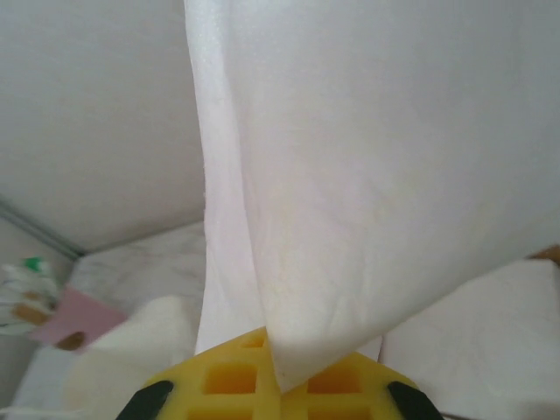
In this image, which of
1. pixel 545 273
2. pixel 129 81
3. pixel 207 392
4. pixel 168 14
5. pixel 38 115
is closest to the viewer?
pixel 207 392

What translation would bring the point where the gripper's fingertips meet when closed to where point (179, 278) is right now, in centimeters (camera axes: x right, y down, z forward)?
(-21.6, 10.6, 64.8)

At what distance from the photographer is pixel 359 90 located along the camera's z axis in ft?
0.318

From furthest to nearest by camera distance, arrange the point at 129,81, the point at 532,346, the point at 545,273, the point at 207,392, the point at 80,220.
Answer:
the point at 80,220 > the point at 129,81 > the point at 545,273 > the point at 532,346 > the point at 207,392

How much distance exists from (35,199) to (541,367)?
1019mm

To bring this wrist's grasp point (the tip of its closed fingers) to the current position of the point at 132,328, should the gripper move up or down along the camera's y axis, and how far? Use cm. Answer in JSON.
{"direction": "down", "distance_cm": 8.2}

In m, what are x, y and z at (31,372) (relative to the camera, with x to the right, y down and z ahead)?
(-0.555, 0.357, 0.764)

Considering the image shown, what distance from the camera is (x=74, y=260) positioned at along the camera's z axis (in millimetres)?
996

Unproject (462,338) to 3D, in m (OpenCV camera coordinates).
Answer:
(0.228, 0.156, 0.426)

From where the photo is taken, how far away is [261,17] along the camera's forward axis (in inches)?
3.92

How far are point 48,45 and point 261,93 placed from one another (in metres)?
0.595

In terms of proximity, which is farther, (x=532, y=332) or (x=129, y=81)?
(x=129, y=81)

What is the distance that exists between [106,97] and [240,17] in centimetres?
59.2

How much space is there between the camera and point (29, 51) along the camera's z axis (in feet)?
1.756

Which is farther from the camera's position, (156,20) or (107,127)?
(107,127)

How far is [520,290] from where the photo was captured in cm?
42.8

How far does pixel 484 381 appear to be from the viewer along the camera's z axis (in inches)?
15.44

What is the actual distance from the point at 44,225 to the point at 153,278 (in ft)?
1.303

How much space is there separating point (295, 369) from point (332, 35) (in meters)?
0.088

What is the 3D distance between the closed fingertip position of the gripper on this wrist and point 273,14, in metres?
0.094

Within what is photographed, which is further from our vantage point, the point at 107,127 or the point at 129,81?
the point at 107,127

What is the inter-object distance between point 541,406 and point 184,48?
0.642 m

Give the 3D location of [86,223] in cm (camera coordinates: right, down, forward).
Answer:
(-51.4, 2.8, 90.8)

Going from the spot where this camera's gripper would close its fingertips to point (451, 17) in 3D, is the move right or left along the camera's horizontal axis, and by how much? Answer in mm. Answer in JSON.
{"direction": "right", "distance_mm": 46}

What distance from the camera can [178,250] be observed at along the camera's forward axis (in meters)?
0.798

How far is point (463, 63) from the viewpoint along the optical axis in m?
0.095

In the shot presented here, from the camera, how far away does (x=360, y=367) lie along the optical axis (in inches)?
2.71
